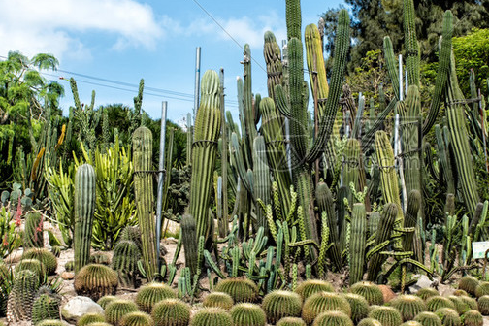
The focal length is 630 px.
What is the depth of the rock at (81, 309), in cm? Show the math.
Opposite edges: (62, 317), (102, 307)
Real size ≈ 33.4 cm
Apparent size = √((102 - 62)² + (317 - 307)²) = 41 px
Distance from the camera = focal length × real size / apparent size = 630 × 33.4 / 41 = 513.2 cm
